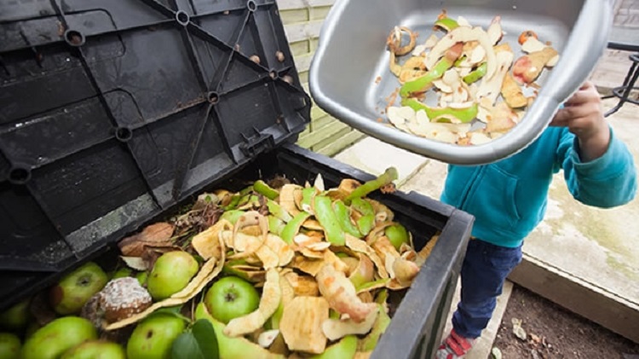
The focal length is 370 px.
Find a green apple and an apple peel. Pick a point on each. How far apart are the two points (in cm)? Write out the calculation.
Green apple: pixel (77, 288), depth ~ 42.0 cm
Apple peel: pixel (182, 294), depth ~ 41.3 cm
Offset in the image plane ~ 12.1 cm
Depth offset = 42.0 - 41.3 = 0.7 cm
Distance = sqrt(offset in the image plane**2 + depth offset**2) = sqrt(12.1**2 + 0.7**2) = 12.1 cm
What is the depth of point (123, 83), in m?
0.44
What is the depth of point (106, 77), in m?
0.43
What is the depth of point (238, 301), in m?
0.42
